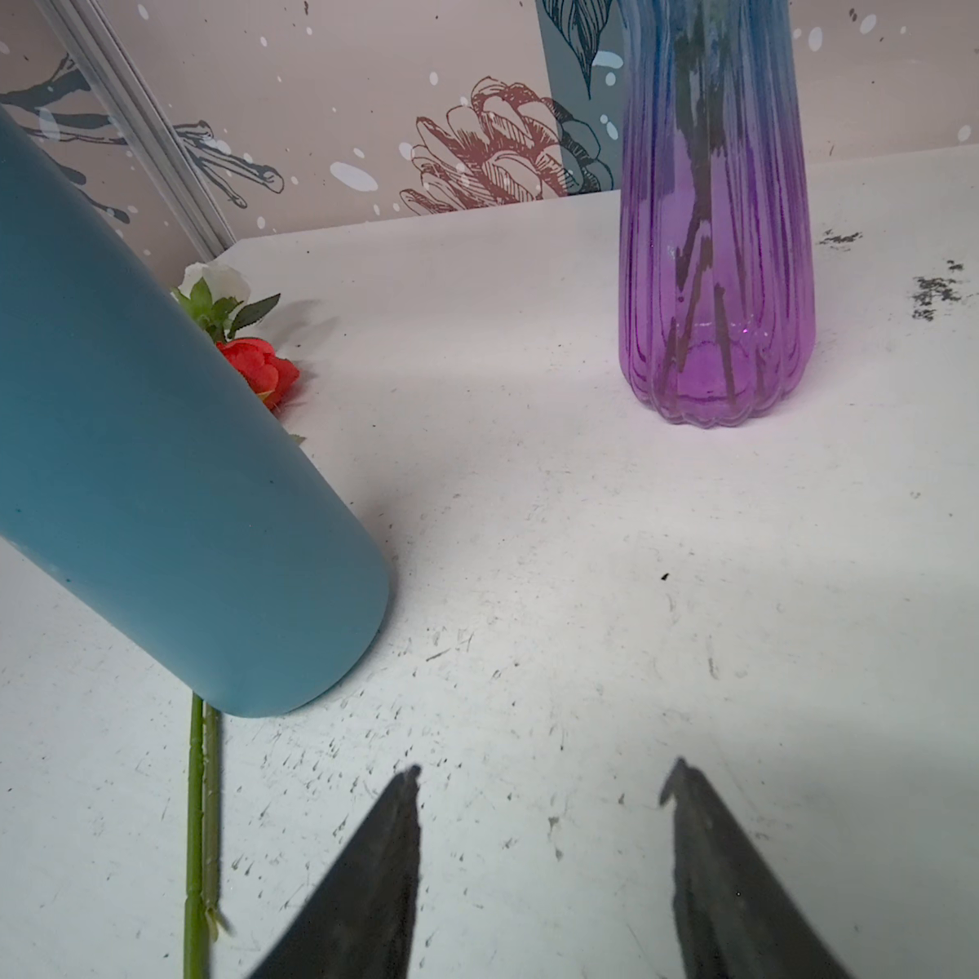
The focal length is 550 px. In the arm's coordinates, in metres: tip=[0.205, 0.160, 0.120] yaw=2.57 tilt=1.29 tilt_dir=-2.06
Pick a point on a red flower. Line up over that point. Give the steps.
Red flower: at (264, 369)
Spot straight below the gripper: (635, 928)
Gap right in the picture ≈ -0.230 m
Gap up in the picture ≈ 0.316 m
Picture right, in the arm's axes = (cos(yaw), sin(yaw)) = (cos(2.57), sin(2.57)) = (-0.841, 0.541)
Picture up, in the arm's axes = (-sin(yaw), cos(yaw)) = (-0.541, -0.841)
Move = gap right * picture right + gap up * picture up = -0.230 * (-0.841, 0.541) + 0.316 * (-0.541, -0.841) = (0.022, -0.390) m
New position = tip + move = (0.205, 0.160) + (0.022, -0.390) = (0.227, -0.230) m
Distance to move = sqrt(0.022^2 + (-0.390)^2) = 0.391 m
Lined up before the move (within 0.02 m)? 0.391 >= 0.02, so no
